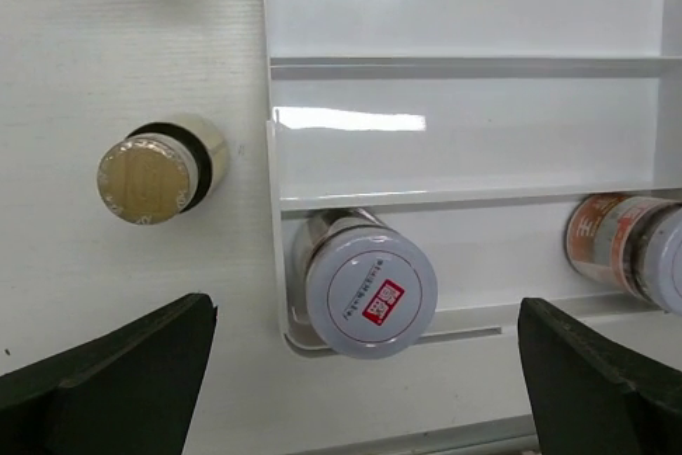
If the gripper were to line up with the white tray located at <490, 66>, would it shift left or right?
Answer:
Right.
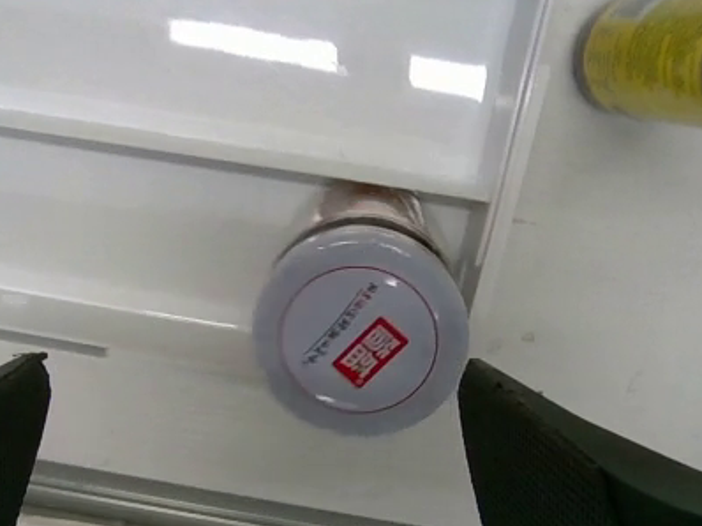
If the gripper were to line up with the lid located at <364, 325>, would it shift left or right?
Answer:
Right.
